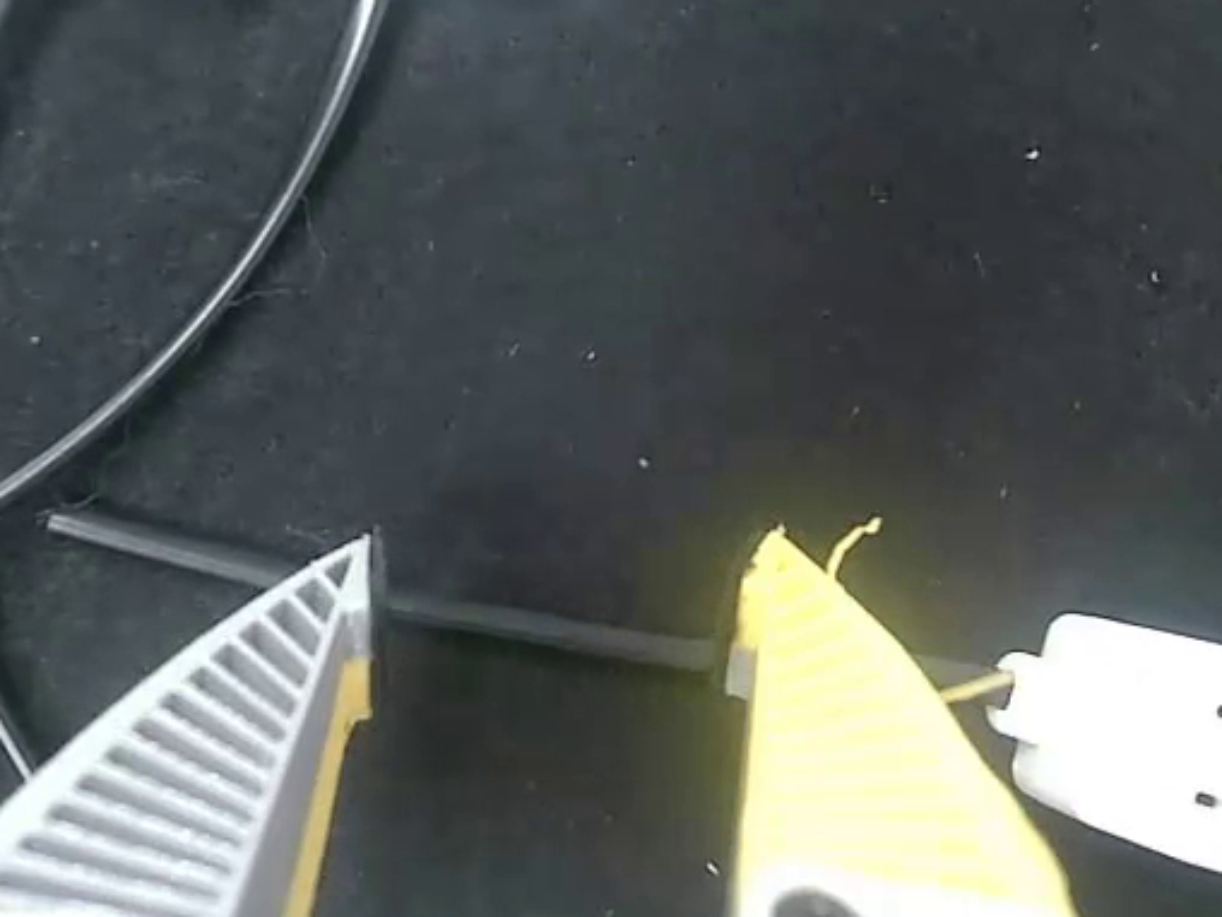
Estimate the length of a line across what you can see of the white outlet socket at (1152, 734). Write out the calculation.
Real size ≈ 2.8 cm
Edge pixels: (1127, 837), (1177, 637)
Apparent size = √((1177 - 1127)² + (837 - 637)²) = 206 px
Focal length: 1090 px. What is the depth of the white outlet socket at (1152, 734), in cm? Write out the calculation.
Distance from the camera = focal length × real size / apparent size = 1090 × 2.8 / 206 = 14.8 cm
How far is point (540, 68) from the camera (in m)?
0.158
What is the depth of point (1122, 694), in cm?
15.0
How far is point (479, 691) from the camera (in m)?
0.150
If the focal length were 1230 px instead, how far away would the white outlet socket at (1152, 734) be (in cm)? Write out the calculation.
Distance from the camera = focal length × real size / apparent size = 1230 × 2.8 / 206 = 16.7 cm
